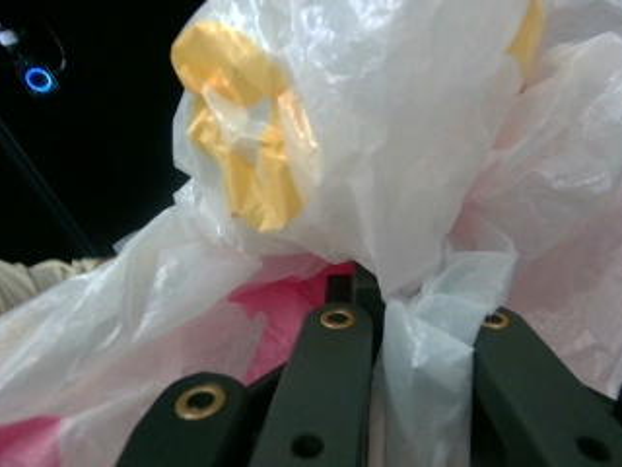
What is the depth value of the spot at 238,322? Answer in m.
0.136 meters
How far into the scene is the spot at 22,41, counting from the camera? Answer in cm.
99.4 centimeters
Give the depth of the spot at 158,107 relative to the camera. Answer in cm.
119.0 centimeters
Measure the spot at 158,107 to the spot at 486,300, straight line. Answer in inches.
49.2 inches
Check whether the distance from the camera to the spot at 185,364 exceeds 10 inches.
No
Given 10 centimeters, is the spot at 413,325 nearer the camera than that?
Yes
